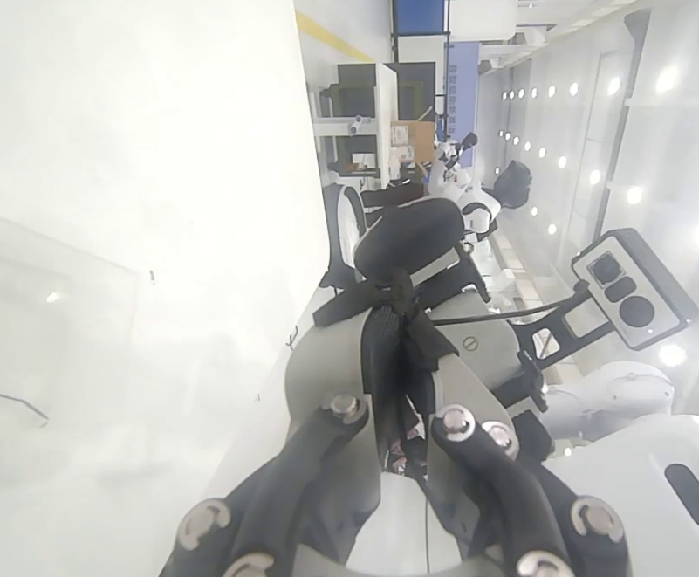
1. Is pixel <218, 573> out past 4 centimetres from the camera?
yep
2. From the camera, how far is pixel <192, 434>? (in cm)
38.0 centimetres
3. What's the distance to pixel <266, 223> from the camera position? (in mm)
565 millimetres
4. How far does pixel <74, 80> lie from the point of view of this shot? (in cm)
29.1 centimetres
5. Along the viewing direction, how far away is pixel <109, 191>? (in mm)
310 millimetres
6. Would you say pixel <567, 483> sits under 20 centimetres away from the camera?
nope
